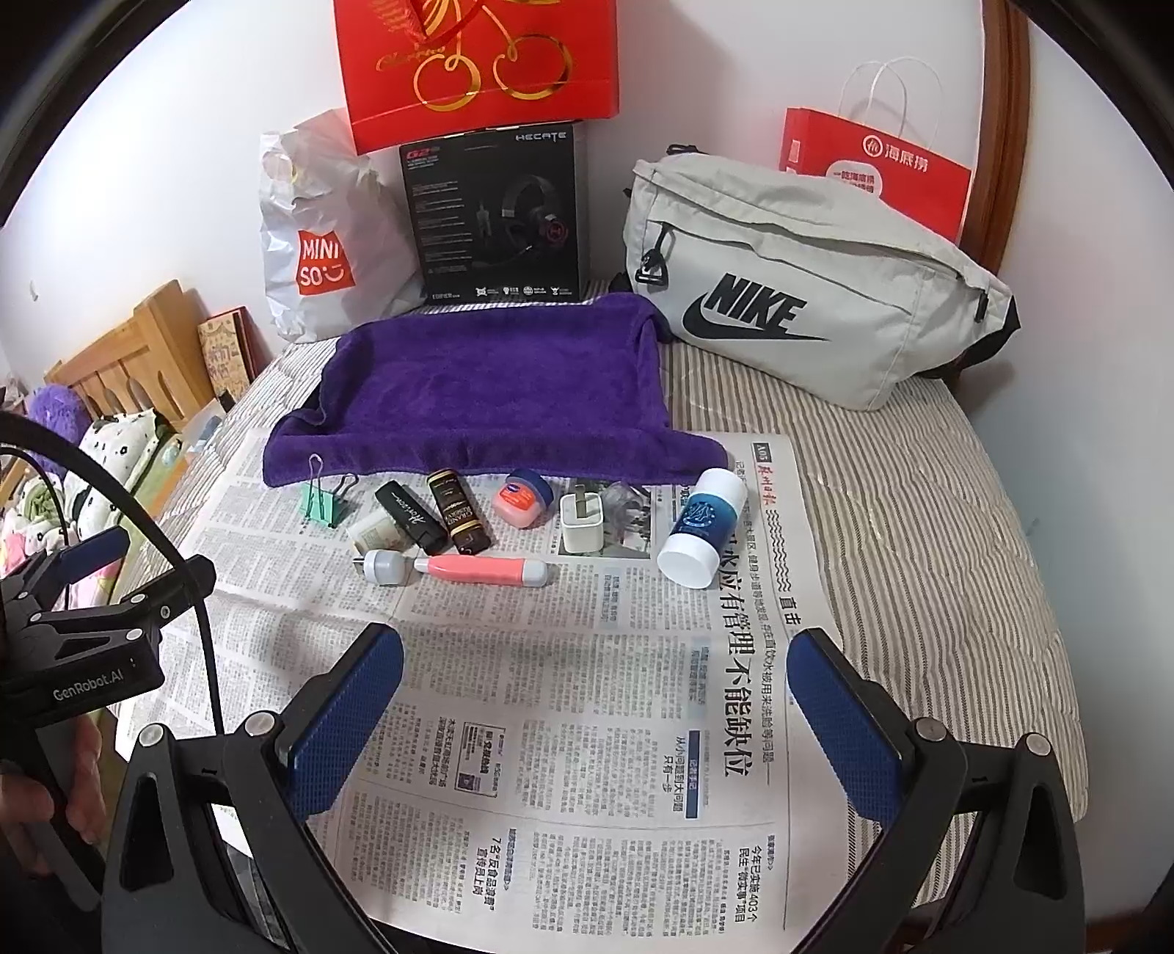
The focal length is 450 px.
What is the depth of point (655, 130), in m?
0.418
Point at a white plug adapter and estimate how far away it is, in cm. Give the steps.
Pixel: (580, 523)
Edge pixels: (581, 491), (581, 554)
Size in the image = 554 - 491 = 63 px
Actual size ≈ 4.1 cm
Depth = focal length * actual size / size in the image = 450 * 4.1 / 63 = 29.3 cm
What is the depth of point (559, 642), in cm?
24.9
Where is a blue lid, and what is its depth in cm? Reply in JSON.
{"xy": [536, 482], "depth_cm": 30.9}
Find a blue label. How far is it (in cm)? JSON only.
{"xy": [700, 529], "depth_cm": 26.2}
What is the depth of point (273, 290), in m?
0.460
